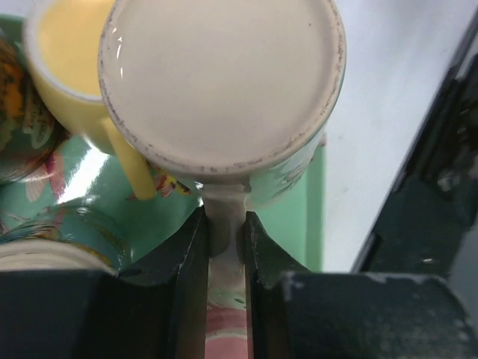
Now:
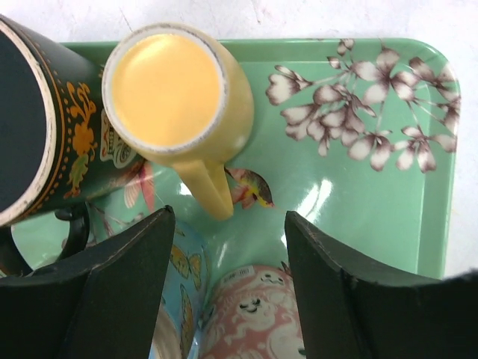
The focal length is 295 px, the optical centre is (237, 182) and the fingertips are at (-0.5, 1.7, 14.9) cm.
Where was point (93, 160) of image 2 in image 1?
[18, 129]
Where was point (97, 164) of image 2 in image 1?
[19, 135]
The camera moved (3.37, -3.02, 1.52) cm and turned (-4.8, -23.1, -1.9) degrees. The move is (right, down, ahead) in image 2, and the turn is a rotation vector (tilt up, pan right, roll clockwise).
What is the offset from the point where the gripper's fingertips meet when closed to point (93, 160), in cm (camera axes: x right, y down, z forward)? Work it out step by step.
In image 1: (18, 129)
Lens distortion: small
Corrected for the turn = (18, 129) rotated by (4.8, 23.1, 1.9) degrees = (166, 110)
Shift in x = 166 - 93 = 73 px
Pixels from centre = 166 - 237 = -71 px
Depth = (focal length * move right - pixels from centre * move ahead) / shift = (295 * 3.37 - (-71) * 1.52) / 73 = (994.15 - (-107.92)) / 73 = 1102.07 / 73 = 15.1 cm
Right of the camera = (x - centre x) * depth / focal length = (93 - 237) * 15.1 / 295 = -7.4 cm
Down from the camera = (y - centre y) * depth / focal length = (160 - 182) * 15.1 / 295 = -1.1 cm
From the fingertips = (right, down, depth) - fingertips = (-7.4, -1.1, 15.1) - (-0.5, 1.7, 14.9) = (-6.9, -2.8, 0.2) cm
Between the fingers? no
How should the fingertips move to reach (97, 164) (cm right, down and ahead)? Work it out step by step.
In image 1: (19, 135)
Lens distortion: small
Corrected for the turn = (19, 135) rotated by (4.8, 23.1, 1.9) degrees = (167, 115)
Shift in x = 167 - 97 = 70 px
Pixels from centre = 167 - 237 = -70 px
Depth = (focal length * move right - pixels from centre * move ahead) / shift = (295 * 3.37 - (-70) * 1.52) / 70 = (994.15 - (-106.4)) / 70 = 1100.55 / 70 = 15.7 cm
Right of the camera = (x - centre x) * depth / focal length = (97 - 237) * 15.7 / 295 = -7.5 cm
Down from the camera = (y - centre y) * depth / focal length = (164 - 182) * 15.7 / 295 = -1.0 cm
From the fingertips = (right, down, depth) - fingertips = (-7.5, -1.0, 15.7) - (-0.5, 1.7, 14.9) = (-7.0, -2.7, 0.8) cm
Between the fingers? no
